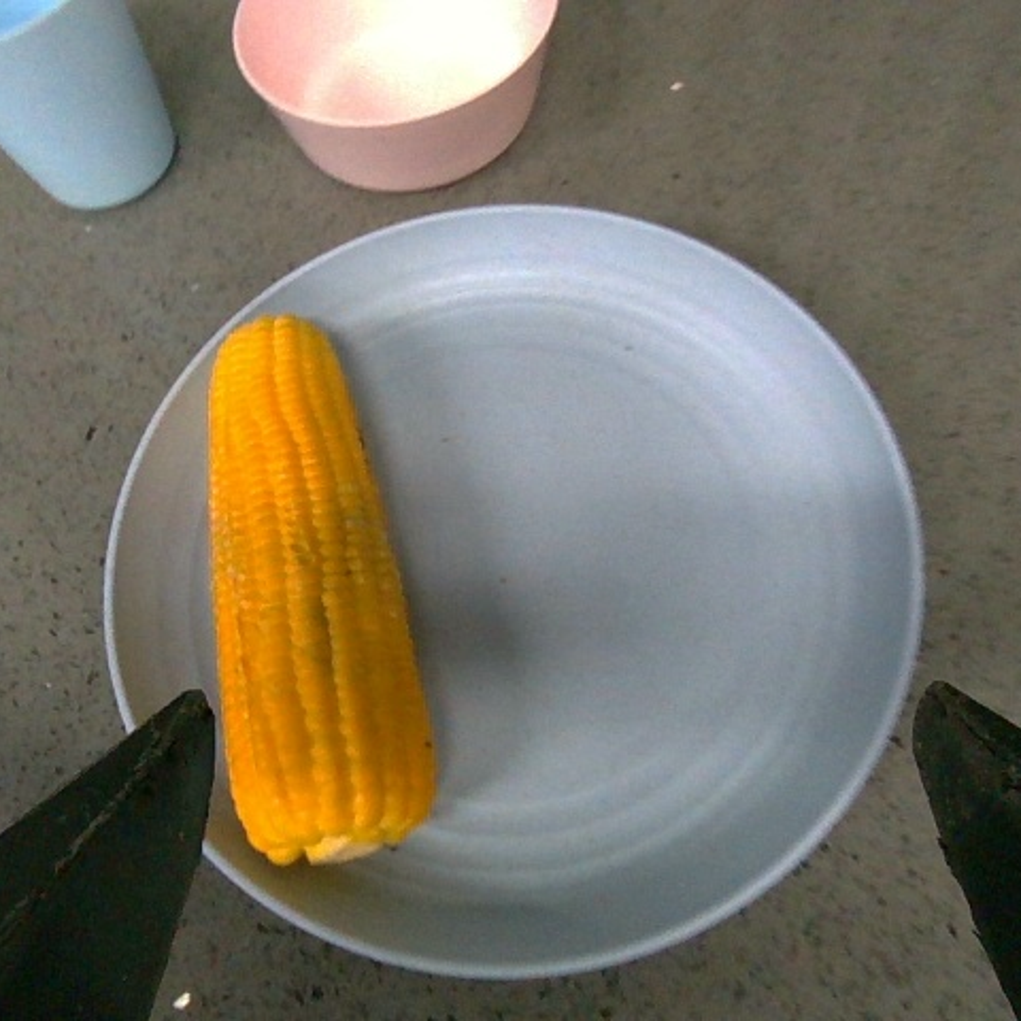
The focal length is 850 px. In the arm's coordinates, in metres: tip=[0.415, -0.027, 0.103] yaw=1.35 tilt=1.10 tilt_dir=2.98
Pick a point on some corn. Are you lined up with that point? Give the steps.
Corn: at (328, 743)
Going straight down, the gripper lands at: (573, 893)
Gap right in the image ≈ -0.055 m
Gap up in the image ≈ 0.027 m
Image right, in the arm's axes = (cos(yaw), sin(yaw)) = (cos(1.35), sin(1.35)) = (0.219, 0.976)
Image up, in the arm's axes = (-sin(yaw), cos(yaw)) = (-0.976, 0.219)
Move = gap right · image right + gap up · image up = -0.055 · (0.219, 0.976) + 0.027 · (-0.976, 0.219) = (-0.038, -0.048) m
Goal = tip + move = (0.415, -0.027) + (-0.038, -0.048) = (0.377, -0.075) m
Distance to move = √((-0.038)² + (-0.048)²) = 0.061 m
Lined up (within 0.02 m)? 0.061 ≥ 0.02, so no
